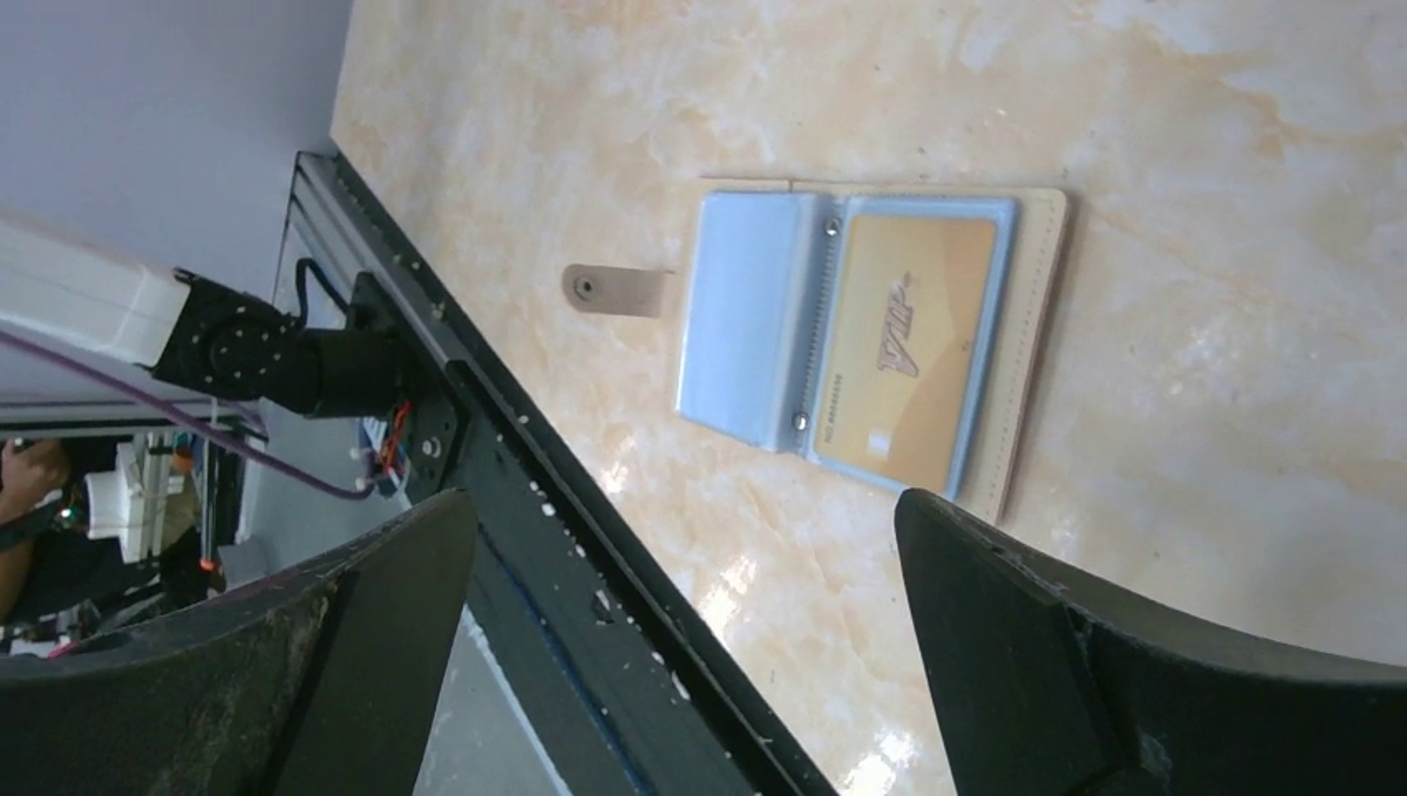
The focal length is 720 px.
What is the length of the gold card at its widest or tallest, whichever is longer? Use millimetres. 84 mm
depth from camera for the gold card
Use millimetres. 230 mm
